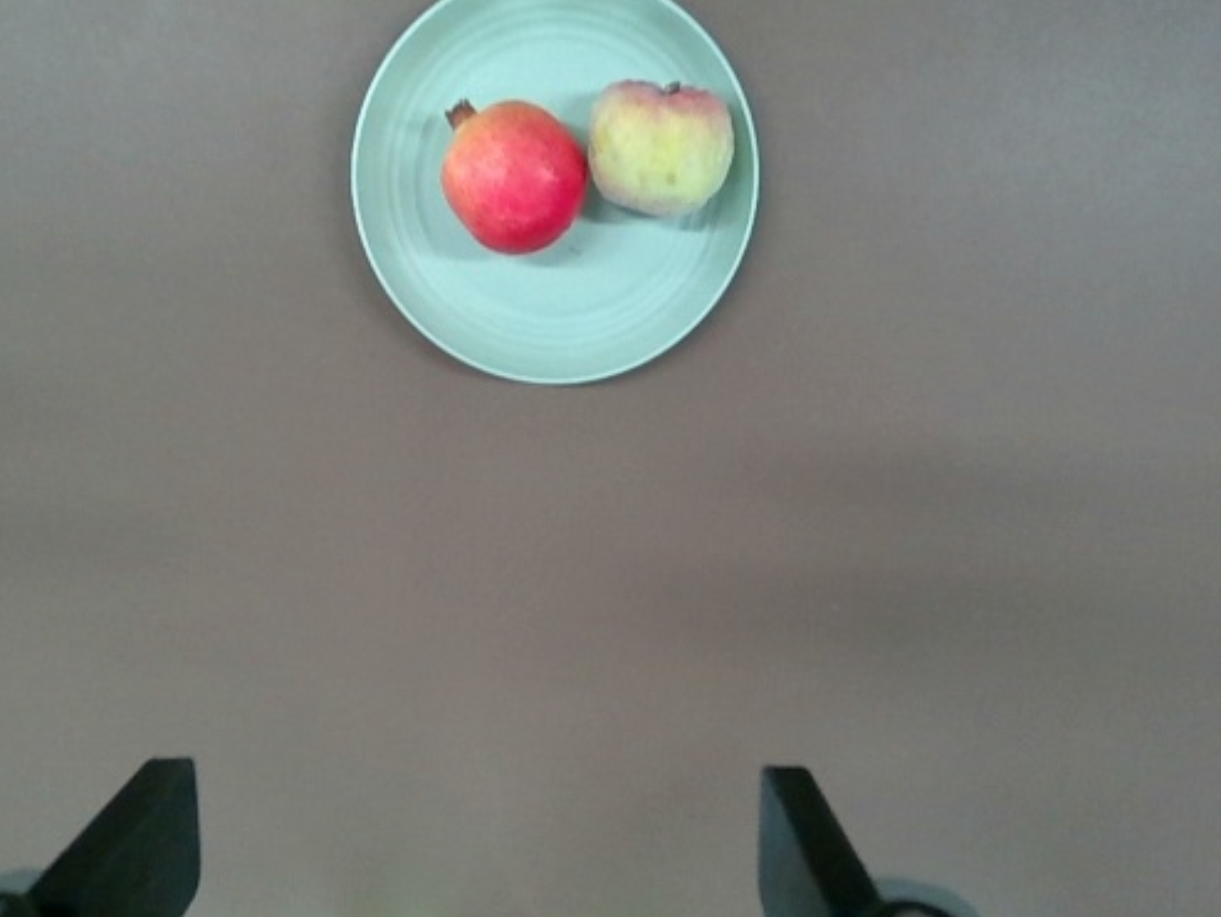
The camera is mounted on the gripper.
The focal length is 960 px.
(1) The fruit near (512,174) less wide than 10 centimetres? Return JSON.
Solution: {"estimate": true}
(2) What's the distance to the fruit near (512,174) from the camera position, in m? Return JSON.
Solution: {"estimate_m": 0.472}
